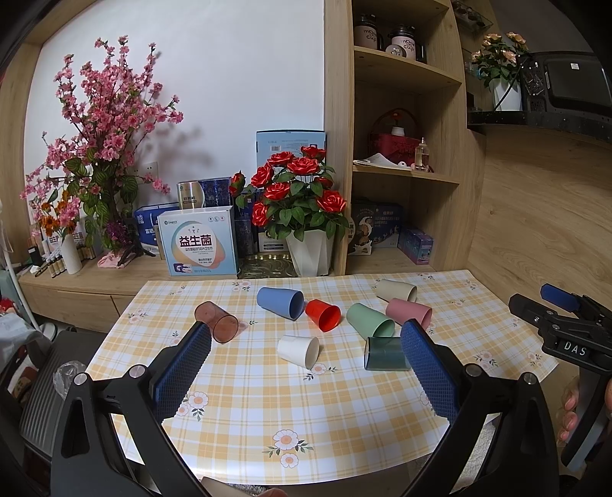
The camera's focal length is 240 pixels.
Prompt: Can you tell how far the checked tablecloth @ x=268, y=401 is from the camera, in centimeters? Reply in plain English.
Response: The distance from the camera to the checked tablecloth @ x=268, y=401 is 35 centimeters.

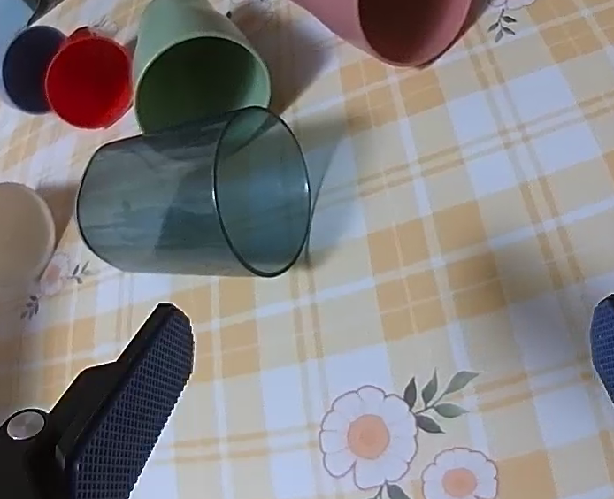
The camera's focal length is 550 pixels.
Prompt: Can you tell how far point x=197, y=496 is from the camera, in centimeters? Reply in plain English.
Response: The distance from the camera to point x=197, y=496 is 22 centimeters.

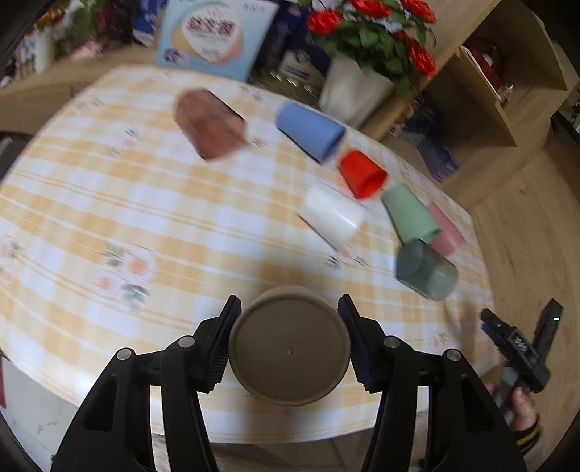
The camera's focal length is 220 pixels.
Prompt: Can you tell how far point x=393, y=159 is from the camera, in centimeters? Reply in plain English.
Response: The distance from the camera to point x=393, y=159 is 51 centimeters.

